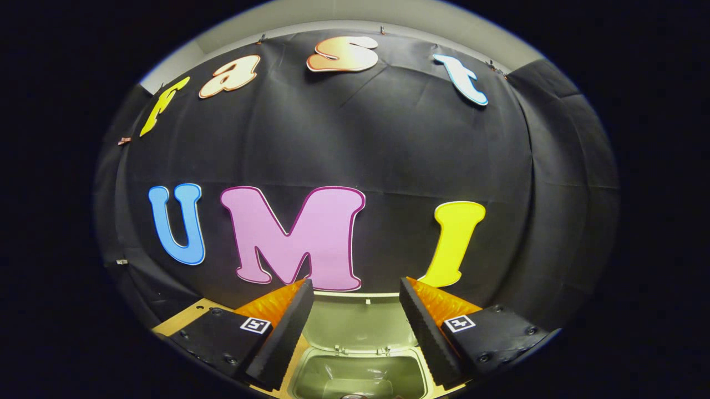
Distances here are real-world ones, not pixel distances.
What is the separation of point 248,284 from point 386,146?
57.2 centimetres

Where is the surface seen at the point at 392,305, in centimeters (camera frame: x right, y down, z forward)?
(4.6, 13.9, 18.1)

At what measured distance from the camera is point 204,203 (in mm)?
352

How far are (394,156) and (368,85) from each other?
21.8 cm

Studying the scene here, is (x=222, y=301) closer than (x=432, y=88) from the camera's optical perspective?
No

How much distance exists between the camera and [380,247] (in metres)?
0.396

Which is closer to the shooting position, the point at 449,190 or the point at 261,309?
the point at 261,309

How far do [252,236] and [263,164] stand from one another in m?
0.196

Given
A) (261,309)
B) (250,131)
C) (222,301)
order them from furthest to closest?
(222,301), (250,131), (261,309)

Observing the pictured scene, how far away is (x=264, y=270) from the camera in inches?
15.60

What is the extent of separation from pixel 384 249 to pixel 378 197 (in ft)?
0.459

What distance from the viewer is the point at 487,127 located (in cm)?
35.6

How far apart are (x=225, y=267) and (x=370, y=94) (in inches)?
26.27

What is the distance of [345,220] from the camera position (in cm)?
38.0

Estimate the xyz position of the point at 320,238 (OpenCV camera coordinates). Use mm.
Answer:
(-76, 85, 385)

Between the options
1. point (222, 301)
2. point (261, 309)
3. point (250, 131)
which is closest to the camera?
point (261, 309)

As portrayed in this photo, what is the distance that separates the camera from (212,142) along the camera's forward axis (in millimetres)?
325

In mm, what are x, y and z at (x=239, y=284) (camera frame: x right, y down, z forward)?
(-360, 280, 411)

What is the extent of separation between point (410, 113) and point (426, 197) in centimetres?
22.5

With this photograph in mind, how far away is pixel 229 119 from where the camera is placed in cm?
32.0

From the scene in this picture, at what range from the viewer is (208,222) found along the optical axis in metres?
0.363

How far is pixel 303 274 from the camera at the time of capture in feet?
1.316
